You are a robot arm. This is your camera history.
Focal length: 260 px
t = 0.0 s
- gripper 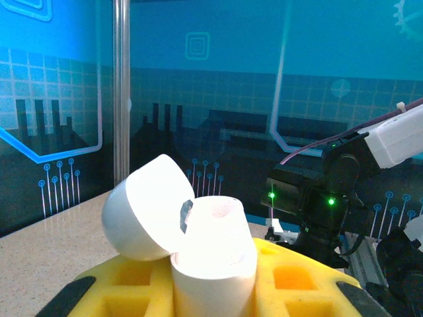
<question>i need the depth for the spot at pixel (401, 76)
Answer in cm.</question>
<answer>59.2 centimeters</answer>
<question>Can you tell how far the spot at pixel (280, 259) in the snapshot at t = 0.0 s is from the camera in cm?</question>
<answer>7.3 centimeters</answer>
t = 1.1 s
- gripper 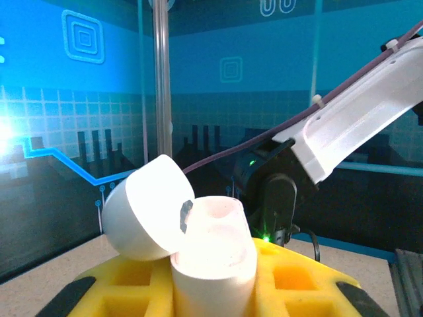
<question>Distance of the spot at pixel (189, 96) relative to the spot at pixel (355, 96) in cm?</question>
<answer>67.9 centimeters</answer>
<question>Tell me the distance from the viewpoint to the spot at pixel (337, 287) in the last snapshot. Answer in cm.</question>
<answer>6.2 centimeters</answer>
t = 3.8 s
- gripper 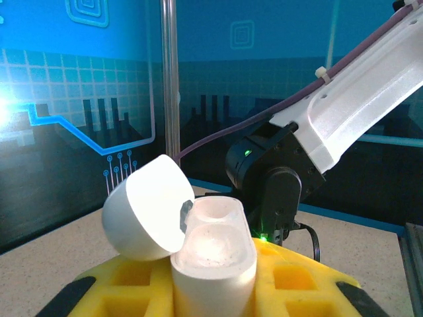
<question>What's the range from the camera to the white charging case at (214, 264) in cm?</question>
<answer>6.1 centimeters</answer>
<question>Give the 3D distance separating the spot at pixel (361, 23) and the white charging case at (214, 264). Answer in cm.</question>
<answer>72.5 centimeters</answer>
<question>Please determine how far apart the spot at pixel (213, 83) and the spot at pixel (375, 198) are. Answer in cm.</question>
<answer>56.7 centimeters</answer>
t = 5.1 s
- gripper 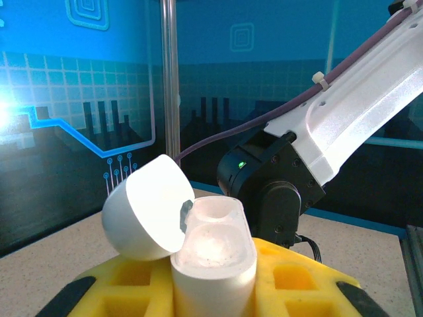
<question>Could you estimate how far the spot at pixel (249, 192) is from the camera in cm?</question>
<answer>18.8 centimeters</answer>
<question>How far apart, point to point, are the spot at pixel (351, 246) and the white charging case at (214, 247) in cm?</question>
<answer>60.0 centimeters</answer>
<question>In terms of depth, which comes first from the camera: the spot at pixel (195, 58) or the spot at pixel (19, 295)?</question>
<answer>the spot at pixel (19, 295)</answer>
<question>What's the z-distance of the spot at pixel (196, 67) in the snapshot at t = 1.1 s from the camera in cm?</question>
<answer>84.7 centimeters</answer>
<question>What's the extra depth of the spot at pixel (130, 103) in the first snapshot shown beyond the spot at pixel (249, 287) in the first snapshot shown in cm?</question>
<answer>79.9 centimeters</answer>
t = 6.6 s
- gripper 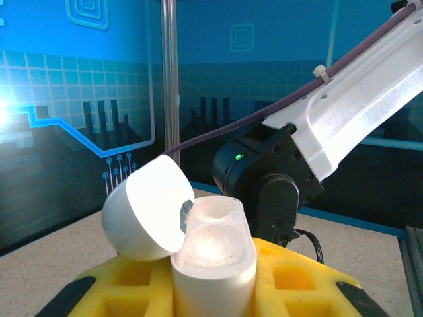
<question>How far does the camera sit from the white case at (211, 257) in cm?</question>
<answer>6.3 centimeters</answer>
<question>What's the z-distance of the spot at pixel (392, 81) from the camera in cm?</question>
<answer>19.7 centimeters</answer>
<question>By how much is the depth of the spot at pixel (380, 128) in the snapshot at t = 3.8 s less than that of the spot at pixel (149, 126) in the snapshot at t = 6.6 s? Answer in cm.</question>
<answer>23.9 centimeters</answer>
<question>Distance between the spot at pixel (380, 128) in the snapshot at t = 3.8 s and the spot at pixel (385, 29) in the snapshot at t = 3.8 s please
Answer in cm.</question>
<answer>47.2 centimeters</answer>
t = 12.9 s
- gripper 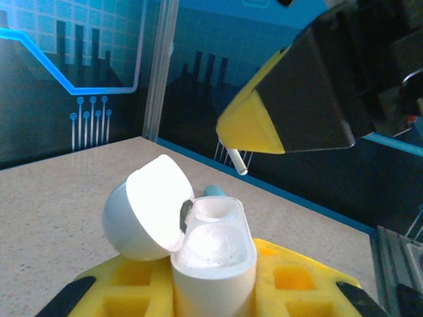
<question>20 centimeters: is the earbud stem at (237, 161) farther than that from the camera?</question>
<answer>no</answer>
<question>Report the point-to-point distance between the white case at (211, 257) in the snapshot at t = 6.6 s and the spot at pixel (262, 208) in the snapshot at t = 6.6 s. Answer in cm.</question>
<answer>11.9 centimeters</answer>
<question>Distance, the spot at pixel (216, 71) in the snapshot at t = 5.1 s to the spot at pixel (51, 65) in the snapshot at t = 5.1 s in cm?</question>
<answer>44.9 centimeters</answer>
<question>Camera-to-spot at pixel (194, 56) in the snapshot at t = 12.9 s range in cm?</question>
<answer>76.8 centimeters</answer>
